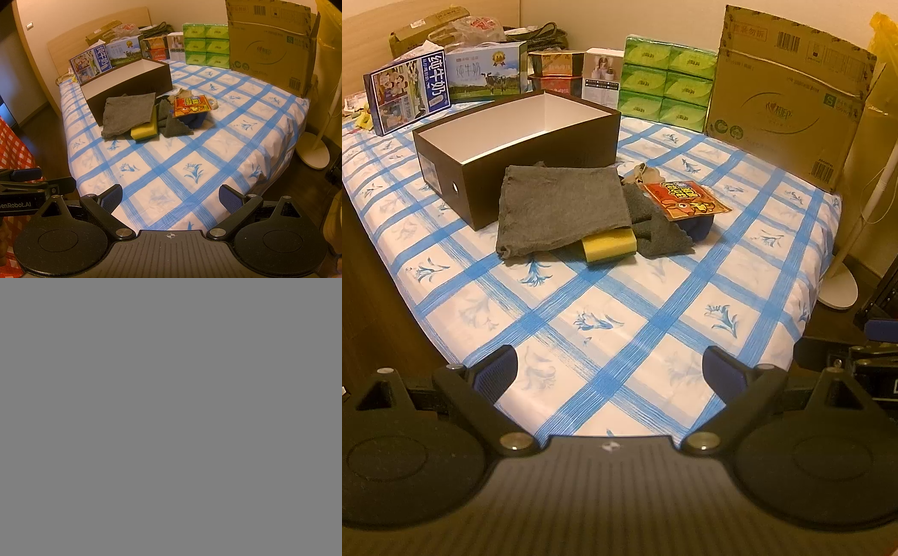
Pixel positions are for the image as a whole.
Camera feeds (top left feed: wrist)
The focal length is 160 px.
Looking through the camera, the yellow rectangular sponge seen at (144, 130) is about 428 mm away.
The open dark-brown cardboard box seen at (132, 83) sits 528 mm from the camera.
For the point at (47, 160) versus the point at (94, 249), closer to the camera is the point at (94, 249).
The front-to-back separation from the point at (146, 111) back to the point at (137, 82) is 92 mm.
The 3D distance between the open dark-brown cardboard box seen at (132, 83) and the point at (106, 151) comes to 260 mm.
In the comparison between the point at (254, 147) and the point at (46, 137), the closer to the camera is the point at (254, 147).
